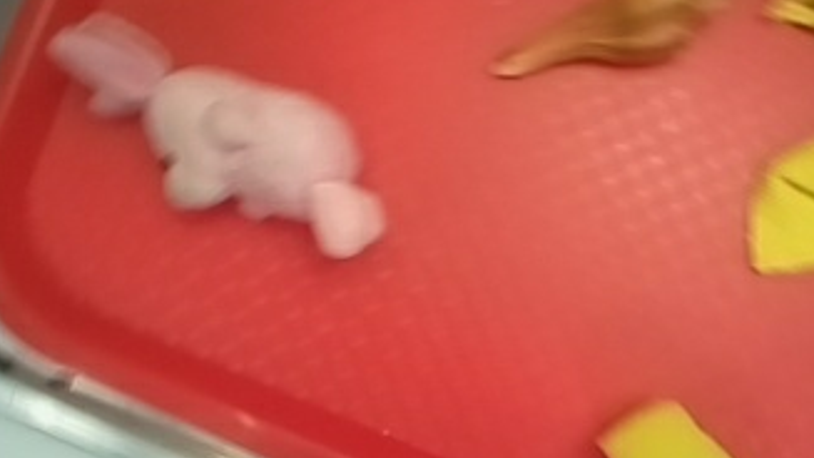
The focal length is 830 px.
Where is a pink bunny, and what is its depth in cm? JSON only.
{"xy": [250, 143], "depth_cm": 22.6}
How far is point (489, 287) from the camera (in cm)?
26.3
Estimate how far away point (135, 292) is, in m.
0.264
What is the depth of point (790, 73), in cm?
26.5
